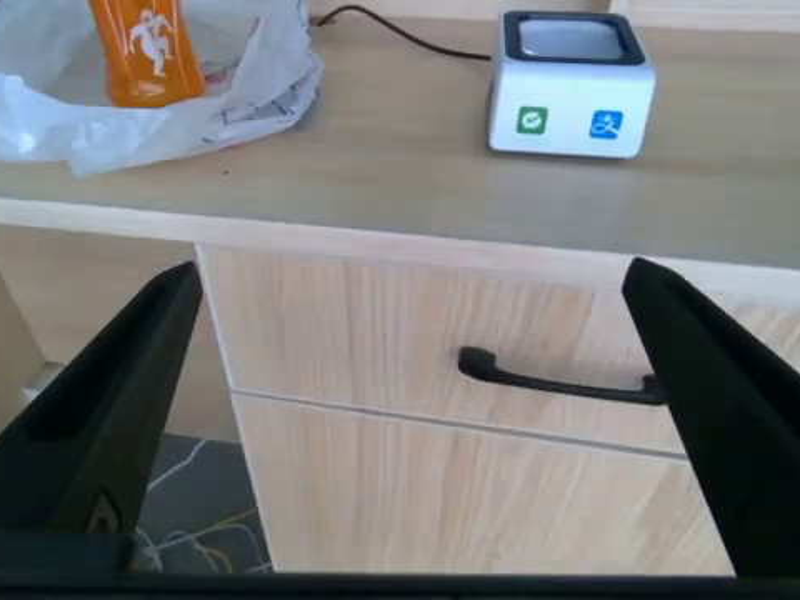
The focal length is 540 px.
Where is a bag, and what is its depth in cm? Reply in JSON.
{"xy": [9, 105], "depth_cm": 28.9}
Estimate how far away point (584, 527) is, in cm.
44.1
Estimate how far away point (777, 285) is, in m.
0.281
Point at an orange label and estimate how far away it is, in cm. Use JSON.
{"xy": [154, 65], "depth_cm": 36.7}
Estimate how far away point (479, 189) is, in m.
0.345
